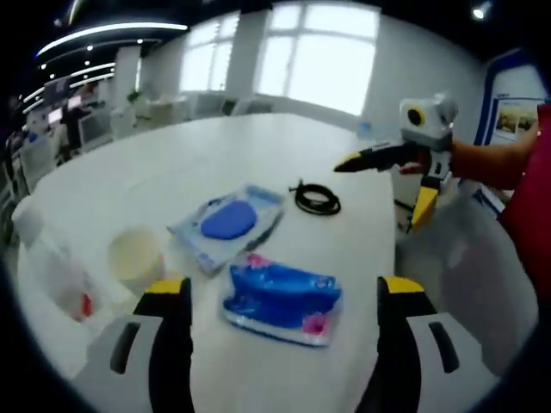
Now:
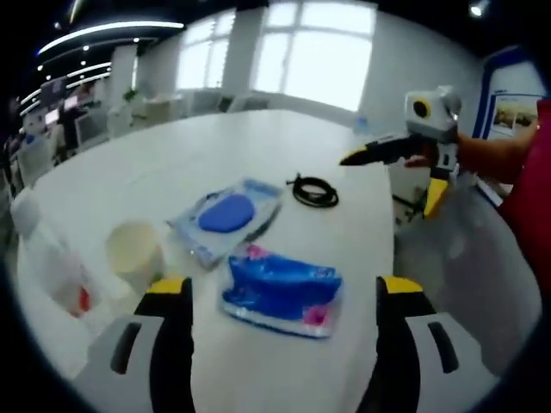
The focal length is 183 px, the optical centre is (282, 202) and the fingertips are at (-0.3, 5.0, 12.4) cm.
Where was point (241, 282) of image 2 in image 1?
[242, 291]
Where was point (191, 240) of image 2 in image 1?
[193, 247]
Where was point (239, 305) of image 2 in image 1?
[240, 313]
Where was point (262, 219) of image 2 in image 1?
[264, 227]
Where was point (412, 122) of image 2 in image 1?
[407, 130]
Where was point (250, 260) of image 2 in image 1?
[251, 269]
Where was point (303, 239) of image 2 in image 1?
[304, 247]
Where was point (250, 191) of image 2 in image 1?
[253, 198]
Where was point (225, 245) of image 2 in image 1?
[227, 253]
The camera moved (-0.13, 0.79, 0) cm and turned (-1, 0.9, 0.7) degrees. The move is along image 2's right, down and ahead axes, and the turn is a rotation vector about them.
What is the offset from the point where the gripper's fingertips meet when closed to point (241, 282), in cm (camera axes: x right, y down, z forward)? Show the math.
In image 1: (242, 291)
Lens distortion: small
Without the rotation = (242, 291) rotated by (1, -0.9, -0.7) degrees = (240, 288)
Parallax in y = 288 - 282 = 6 px, too small to triangulate
Depth ≈ 18.7 cm
Right of the camera ≈ -4.6 cm
Down from the camera ≈ 8.9 cm
Offset = (right, down, depth) - fingertips = (-4.6, 8.9, 18.7) - (-0.3, 5.0, 12.4) = (-4.3, 3.9, 6.3) cm
Between the fingers? no
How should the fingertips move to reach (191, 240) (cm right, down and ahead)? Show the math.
In image 1: (193, 247)
Lens distortion: too large to triangulate
Depth ≈ 22.7 cm
Right of the camera ≈ -12.6 cm
Down from the camera ≈ 5.2 cm
Offset = (right, down, depth) - fingertips = (-12.6, 5.2, 22.7) - (-0.3, 5.0, 12.4) = (-12.3, 0.2, 10.3) cm
Between the fingers? no
